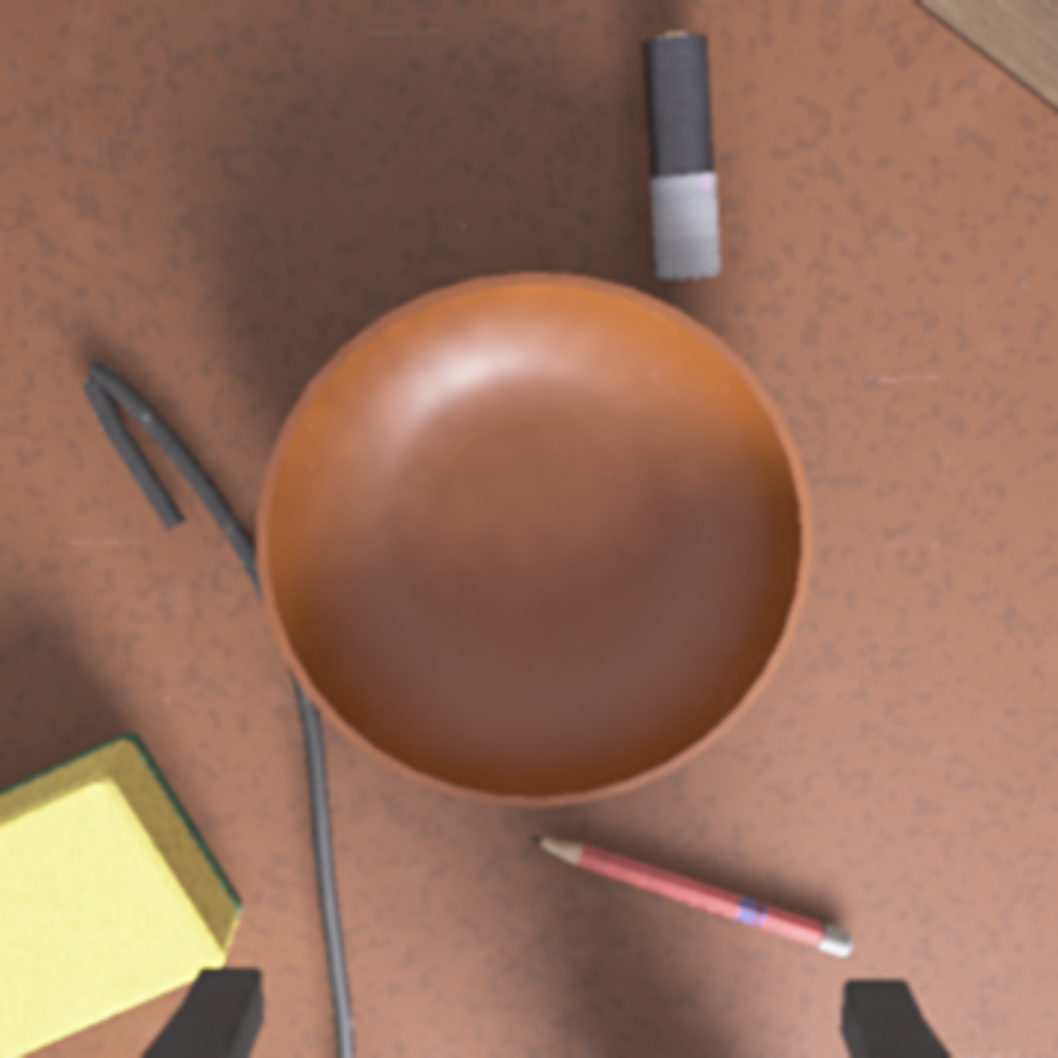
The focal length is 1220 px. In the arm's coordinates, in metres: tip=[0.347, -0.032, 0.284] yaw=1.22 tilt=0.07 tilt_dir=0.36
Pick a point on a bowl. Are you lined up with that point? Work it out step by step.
Bowl: pixel (533, 539)
Spot straight below the gripper: (526, 513)
Offset right in the image ≈ 0.003 m
Offset up in the image ≈ -0.008 m
Image right, in the arm's axes = (cos(yaw), sin(yaw)) = (cos(1.22), sin(1.22)) = (0.344, 0.939)
Image up, in the arm's axes = (-sin(yaw), cos(yaw)) = (-0.939, 0.344)
Move = offset right × image right + offset up × image up = 0.003 × (0.344, 0.939) + (-0.008) × (-0.939, 0.344) = (0.009, 0.000) m
Goal = tip + move = (0.347, -0.032) + (0.009, 0.000) = (0.356, -0.032) m
Distance to move = √(0.009² + 0.000²) = 0.009 m
Lined up (within 0.02 m)? 0.009 < 0.02, so yes
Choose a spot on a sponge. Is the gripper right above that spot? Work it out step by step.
Sponge: pixel (24, 912)
Spot straight below the gripper: (526, 513)
Offset right in the image ≈ -0.155 m
Offset up in the image ≈ -0.122 m
Image right, in the arm's axes = (cos(yaw), sin(yaw)) = (cos(1.22), sin(1.22)) = (0.344, 0.939)
Image up, in the arm's axes = (-sin(yaw), cos(yaw)) = (-0.939, 0.344)
Move = offset right × image right + offset up × image up = -0.155 × (0.344, 0.939) + (-0.122) × (-0.939, 0.344) = (0.061, -0.188) m
Goal = tip + move = (0.347, -0.032) + (0.061, -0.188) = (0.408, -0.220) m
Distance to move = √(0.061² + (-0.188)²) = 0.198 m
Lined up (within 0.02 m)? 0.198 ≥ 0.02, so no
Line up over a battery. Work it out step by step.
Battery: pixel (680, 154)
Spot straight below the gripper: (526, 513)
Offset right in the image ≈ 0.042 m
Offset up in the image ≈ 0.107 m
Image right, in the arm's axes = (cos(yaw), sin(yaw)) = (cos(1.22), sin(1.22)) = (0.344, 0.939)
Image up, in the arm's axes = (-sin(yaw), cos(yaw)) = (-0.939, 0.344)
Move = offset right × image right + offset up × image up = 0.042 × (0.344, 0.939) + 0.107 × (-0.939, 0.344) = (-0.086, 0.076) m
Goal = tip + move = (0.347, -0.032) + (-0.086, 0.076) = (0.261, 0.044) m
Distance to move = √((-0.086)² + 0.076²) = 0.115 m
Already lined up (within 0.02 m)? 0.115 ≥ 0.02, so no
